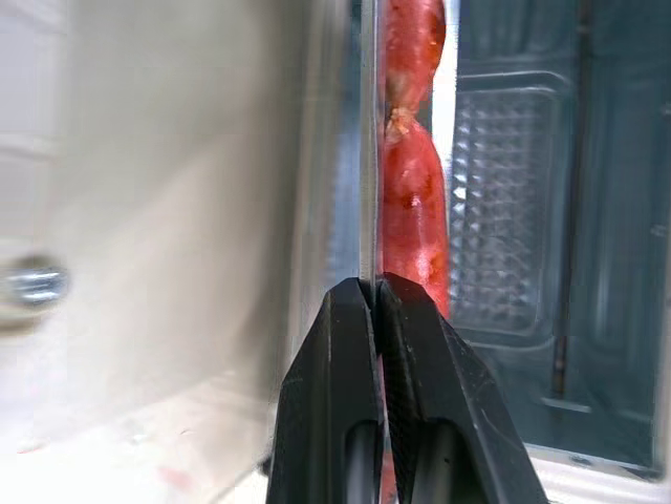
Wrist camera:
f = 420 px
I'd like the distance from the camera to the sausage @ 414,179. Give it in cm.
From where the picture was taken, the sausage @ 414,179 is about 10.3 centimetres away.
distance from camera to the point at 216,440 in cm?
The distance from the camera to the point at 216,440 is 21.6 centimetres.
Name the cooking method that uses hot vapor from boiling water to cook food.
Steaming
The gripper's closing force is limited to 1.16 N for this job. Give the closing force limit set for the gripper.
The closing force is limited to 1.16 N.
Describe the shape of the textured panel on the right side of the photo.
Rectangular with rounded corners
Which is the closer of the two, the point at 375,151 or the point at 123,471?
Weighing the point at 375,151 against the point at 123,471 for camera distance, the nearer is the point at 375,151.
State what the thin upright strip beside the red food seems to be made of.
It seems to be made of shiny metal.
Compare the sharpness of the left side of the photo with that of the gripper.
The left side is blurry, while the gripper looks sharper.
